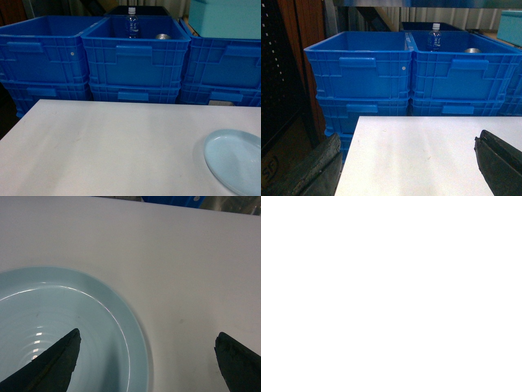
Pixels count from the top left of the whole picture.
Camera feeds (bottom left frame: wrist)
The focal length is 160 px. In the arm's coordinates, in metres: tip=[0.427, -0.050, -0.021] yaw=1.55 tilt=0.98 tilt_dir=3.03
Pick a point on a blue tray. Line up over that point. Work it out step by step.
Blue tray: at (61, 331)
Going straight down, the gripper lands at: (134, 347)
Gap right in the picture ~ -0.066 m
Gap up in the picture ~ 0.013 m
Picture right, in the arm's axes = (cos(yaw), sin(yaw)) = (cos(1.55), sin(1.55)) = (0.021, 1.000)
Picture up, in the arm's axes = (-sin(yaw), cos(yaw)) = (-1.000, 0.021)
Move = gap right * picture right + gap up * picture up = -0.066 * (0.021, 1.000) + 0.013 * (-1.000, 0.021) = (-0.014, -0.066) m
Goal = tip + move = (0.427, -0.050) + (-0.014, -0.066) = (0.413, -0.116) m
Length of the move = sqrt((-0.014)**2 + (-0.066)**2) = 0.067 m
Already lined up (within 0.02 m)? 0.067 >= 0.02, so no
